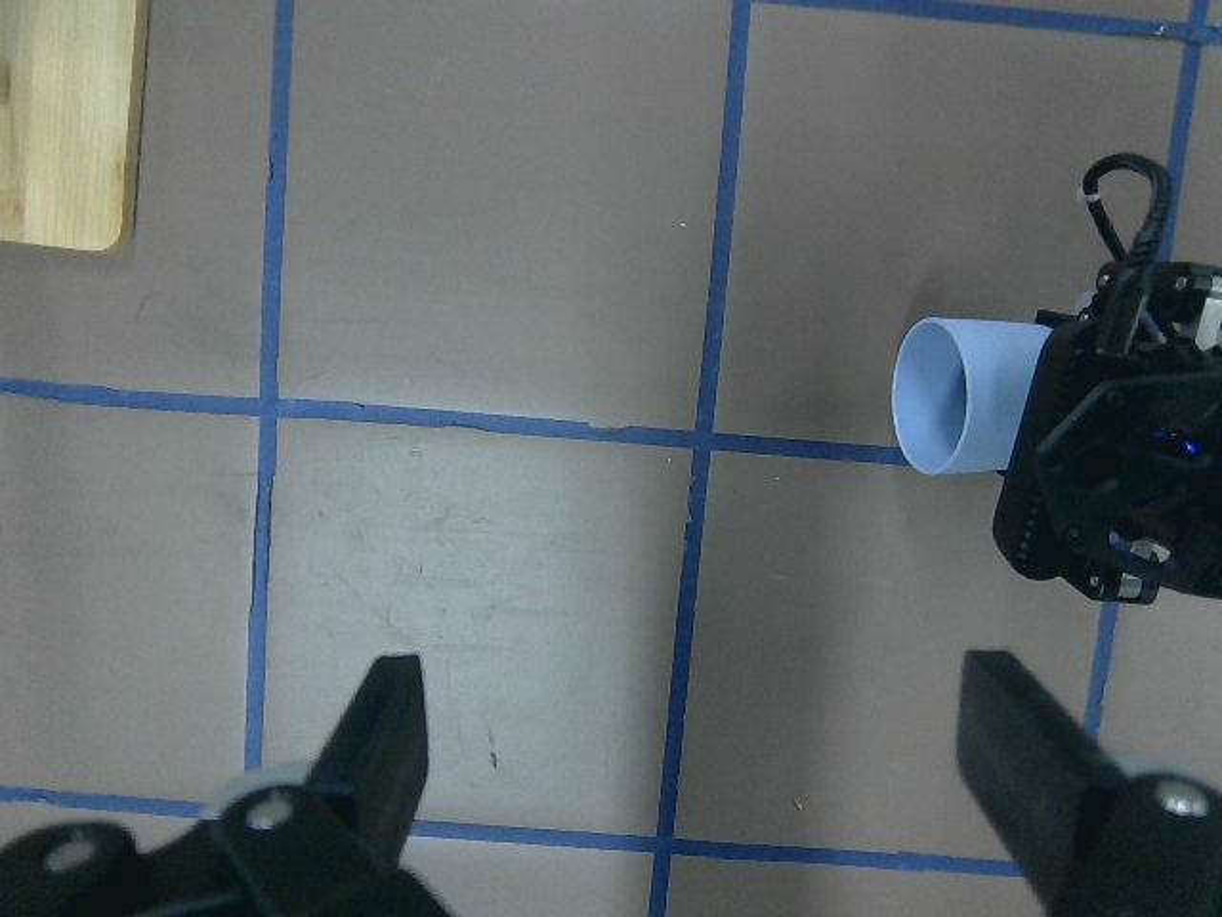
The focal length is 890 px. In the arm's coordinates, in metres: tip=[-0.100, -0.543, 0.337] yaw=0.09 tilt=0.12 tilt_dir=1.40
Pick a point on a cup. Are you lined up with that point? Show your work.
Cup: at (978, 409)
Where the gripper would land: (642, 472)
Offset right in the picture ≈ 0.153 m
Offset up in the picture ≈ 0.035 m
Picture right, in the arm's axes = (cos(yaw), sin(yaw)) = (cos(0.09), sin(0.09)) = (0.996, 0.090)
Picture up, in the arm's axes = (-sin(yaw), cos(yaw)) = (-0.090, 0.996)
Move = offset right · picture right + offset up · picture up = 0.153 · (0.996, 0.090) + 0.035 · (-0.090, 0.996) = (0.149, 0.049) m
Target = tip + move = (-0.100, -0.543) + (0.149, 0.049) = (0.049, -0.494) m
Distance to move = √(0.149² + 0.049²) = 0.157 m
Lined up (within 0.02 m)? 0.157 ≥ 0.02, so no
